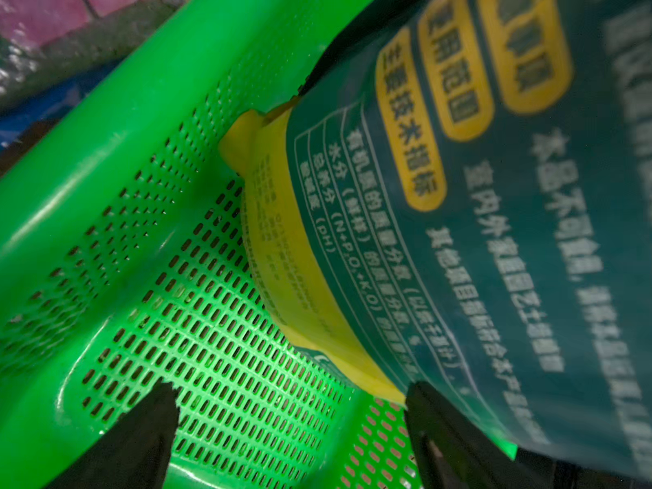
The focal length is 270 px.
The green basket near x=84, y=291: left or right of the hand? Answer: Left.
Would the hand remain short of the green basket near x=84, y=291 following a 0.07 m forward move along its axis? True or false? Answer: False.
